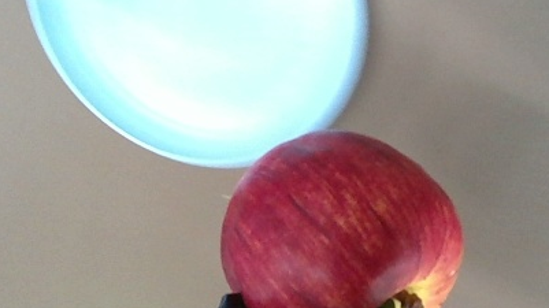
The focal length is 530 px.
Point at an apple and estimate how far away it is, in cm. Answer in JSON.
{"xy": [338, 227], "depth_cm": 13.6}
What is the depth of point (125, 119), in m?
0.356
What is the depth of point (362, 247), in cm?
13.6
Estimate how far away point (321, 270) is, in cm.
13.3
